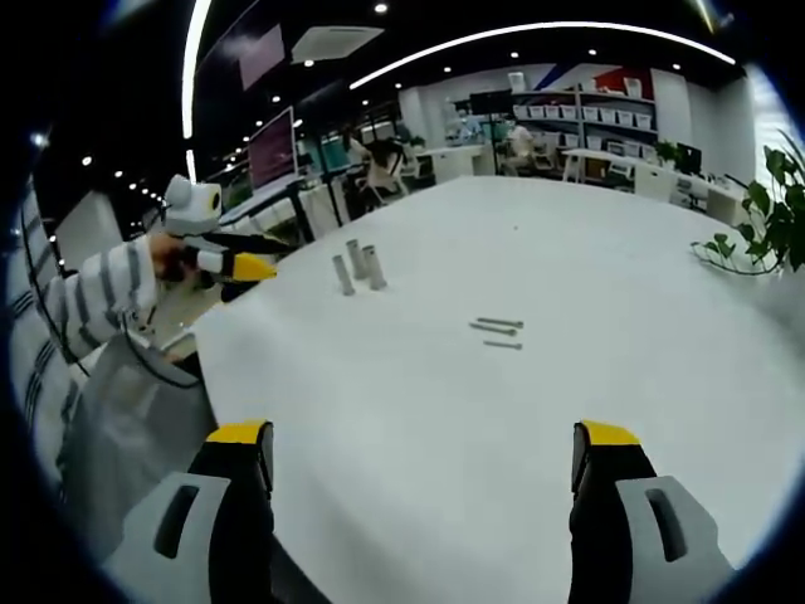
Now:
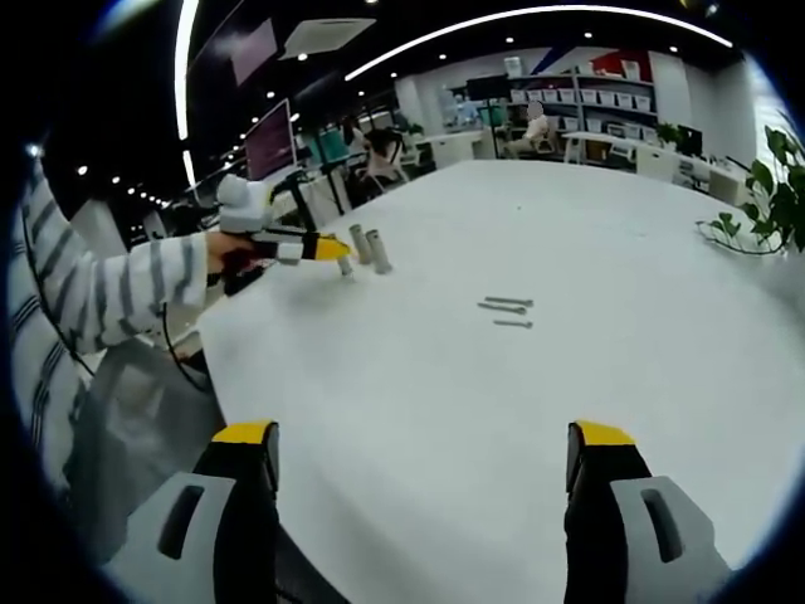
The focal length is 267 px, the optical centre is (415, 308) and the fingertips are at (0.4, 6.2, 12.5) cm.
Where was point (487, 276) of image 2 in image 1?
[480, 296]
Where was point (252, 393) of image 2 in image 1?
[245, 398]
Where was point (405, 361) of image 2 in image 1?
[396, 378]
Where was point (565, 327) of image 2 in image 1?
[555, 348]
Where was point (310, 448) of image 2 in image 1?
[302, 454]
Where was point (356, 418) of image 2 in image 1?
[348, 428]
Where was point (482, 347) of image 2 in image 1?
[472, 367]
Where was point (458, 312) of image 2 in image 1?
[450, 331]
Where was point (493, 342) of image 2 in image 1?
[485, 362]
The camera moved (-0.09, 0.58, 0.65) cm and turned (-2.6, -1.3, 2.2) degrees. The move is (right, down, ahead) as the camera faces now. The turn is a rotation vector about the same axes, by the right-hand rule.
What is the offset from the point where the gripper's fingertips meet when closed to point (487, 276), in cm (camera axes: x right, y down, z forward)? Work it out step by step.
Same point in image 1: (480, 296)
Lens distortion: small
Corrected for the turn = (480, 296) rotated by (2.6, 1.3, -2.2) degrees = (486, 281)
Parallax in y = 281 - 276 = 5 px, too small to triangulate
Depth by eye ~ 32.4 cm
Right of the camera ~ 9.0 cm
Down from the camera ~ -4.0 cm
From the fingertips = (right, down, depth) - fingertips = (9.0, -4.0, 32.4) - (0.4, 6.2, 12.5) = (8.6, -10.2, 19.9) cm
Between the fingers? no
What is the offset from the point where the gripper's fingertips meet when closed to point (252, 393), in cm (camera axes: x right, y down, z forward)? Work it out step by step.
Same point in image 1: (245, 398)
Lens distortion: too large to triangulate
Depth by eye ~ 25.4 cm
Right of the camera ~ -18.7 cm
Down from the camera ~ 9.8 cm
From the fingertips = (right, down, depth) - fingertips = (-18.7, 9.8, 25.4) - (0.4, 6.2, 12.5) = (-19.1, 3.6, 12.9) cm
Between the fingers? no
